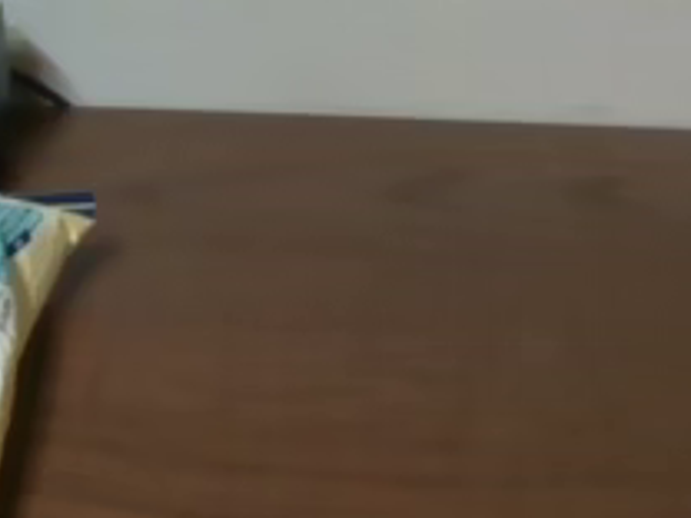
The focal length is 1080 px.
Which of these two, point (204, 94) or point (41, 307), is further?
point (204, 94)

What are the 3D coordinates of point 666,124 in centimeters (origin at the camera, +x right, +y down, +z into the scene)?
(16.9, -7.3, 61.1)

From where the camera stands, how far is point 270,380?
405 millimetres

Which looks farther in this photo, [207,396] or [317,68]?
[317,68]

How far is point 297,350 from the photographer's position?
42.1cm

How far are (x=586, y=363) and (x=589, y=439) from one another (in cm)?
4.6

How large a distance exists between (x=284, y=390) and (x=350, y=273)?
0.09 metres

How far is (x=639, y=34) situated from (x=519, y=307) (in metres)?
0.20

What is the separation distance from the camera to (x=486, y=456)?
0.38 meters

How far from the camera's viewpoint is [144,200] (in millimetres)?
524

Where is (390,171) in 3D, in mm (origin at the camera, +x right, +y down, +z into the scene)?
(21, -45, 562)

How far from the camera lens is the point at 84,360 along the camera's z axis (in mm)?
410

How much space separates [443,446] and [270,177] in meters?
0.21

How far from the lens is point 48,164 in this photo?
0.55m

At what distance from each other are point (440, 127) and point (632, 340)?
0.21m

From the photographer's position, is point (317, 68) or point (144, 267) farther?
point (317, 68)

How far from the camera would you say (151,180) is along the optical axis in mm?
542

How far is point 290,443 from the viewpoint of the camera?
0.37 metres

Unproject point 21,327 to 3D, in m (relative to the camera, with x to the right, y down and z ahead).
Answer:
(-0.115, 0.024, 0.371)

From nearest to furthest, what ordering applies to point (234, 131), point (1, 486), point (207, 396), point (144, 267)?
point (1, 486) < point (207, 396) < point (144, 267) < point (234, 131)

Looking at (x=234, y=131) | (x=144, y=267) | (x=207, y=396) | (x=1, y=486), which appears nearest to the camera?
(x=1, y=486)

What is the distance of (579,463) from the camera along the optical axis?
37.4 centimetres

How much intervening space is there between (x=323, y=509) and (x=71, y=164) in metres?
0.28
